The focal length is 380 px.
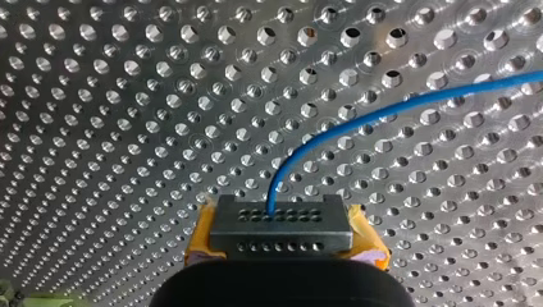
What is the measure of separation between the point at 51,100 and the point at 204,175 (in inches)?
4.27

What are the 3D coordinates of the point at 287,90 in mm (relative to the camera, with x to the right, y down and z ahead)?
(7, -39, 202)

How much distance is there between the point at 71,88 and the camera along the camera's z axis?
23.9 centimetres

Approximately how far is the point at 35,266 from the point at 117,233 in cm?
15.9

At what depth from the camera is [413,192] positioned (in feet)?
0.74

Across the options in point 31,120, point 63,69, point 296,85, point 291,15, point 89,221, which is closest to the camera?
point 291,15

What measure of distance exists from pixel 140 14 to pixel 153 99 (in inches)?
1.96

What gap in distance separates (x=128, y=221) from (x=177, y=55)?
170 mm

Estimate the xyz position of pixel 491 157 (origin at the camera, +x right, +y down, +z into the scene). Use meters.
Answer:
(0.112, -0.003, 0.198)

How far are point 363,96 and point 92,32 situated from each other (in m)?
0.15

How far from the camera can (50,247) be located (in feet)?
1.26

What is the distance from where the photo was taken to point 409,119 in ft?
0.64

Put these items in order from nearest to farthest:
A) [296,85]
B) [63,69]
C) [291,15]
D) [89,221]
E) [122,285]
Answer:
[291,15] < [296,85] < [63,69] < [89,221] < [122,285]

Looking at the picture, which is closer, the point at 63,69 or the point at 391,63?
the point at 391,63

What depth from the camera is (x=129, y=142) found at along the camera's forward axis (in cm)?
25.7

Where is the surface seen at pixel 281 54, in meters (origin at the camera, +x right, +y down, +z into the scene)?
(0.004, -0.054, 0.190)

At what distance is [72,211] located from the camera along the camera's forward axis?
0.33 meters

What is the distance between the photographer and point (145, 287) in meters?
0.39

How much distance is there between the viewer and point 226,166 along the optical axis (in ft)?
0.82

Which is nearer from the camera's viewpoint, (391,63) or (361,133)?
(391,63)

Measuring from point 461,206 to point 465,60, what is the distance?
3.58 inches

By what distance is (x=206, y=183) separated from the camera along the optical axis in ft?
0.87

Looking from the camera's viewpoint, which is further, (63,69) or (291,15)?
(63,69)
